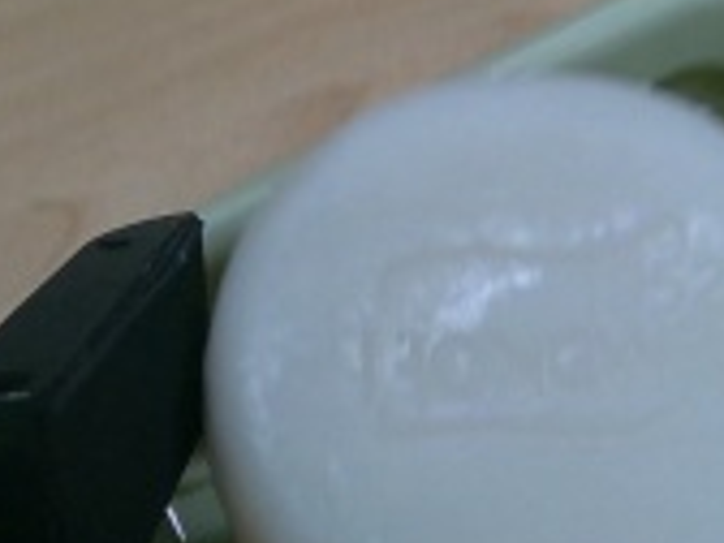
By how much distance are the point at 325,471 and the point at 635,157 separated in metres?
0.036

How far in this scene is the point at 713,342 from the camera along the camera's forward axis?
0.071 meters

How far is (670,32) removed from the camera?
0.130 meters

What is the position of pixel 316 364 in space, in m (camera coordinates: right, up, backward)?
(-0.003, -0.007, -0.075)

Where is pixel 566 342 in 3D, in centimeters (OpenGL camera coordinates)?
(1.6, -0.5, -7.2)

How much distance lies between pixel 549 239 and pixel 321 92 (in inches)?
3.72

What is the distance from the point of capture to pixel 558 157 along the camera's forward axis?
0.254 feet

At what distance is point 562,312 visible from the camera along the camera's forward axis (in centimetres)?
7.3

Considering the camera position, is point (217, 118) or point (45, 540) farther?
point (217, 118)

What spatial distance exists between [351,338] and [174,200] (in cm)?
8.6

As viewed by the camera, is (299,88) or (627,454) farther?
(299,88)

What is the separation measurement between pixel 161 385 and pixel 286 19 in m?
0.102

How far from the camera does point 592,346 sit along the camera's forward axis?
72 mm

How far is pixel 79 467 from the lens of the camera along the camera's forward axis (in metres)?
0.070

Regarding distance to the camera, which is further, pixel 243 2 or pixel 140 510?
pixel 243 2

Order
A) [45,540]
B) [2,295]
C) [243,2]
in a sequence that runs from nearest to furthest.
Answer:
[45,540] → [2,295] → [243,2]

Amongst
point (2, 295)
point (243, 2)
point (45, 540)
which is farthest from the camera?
point (243, 2)

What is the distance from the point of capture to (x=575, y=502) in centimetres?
6.9

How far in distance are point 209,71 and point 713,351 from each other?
11.6cm

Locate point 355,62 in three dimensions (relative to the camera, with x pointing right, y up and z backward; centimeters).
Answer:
(-0.1, 3.7, -16.4)

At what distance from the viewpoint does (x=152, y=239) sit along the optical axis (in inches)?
3.50

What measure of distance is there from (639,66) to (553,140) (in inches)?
2.44

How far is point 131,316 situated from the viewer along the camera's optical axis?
0.078 m
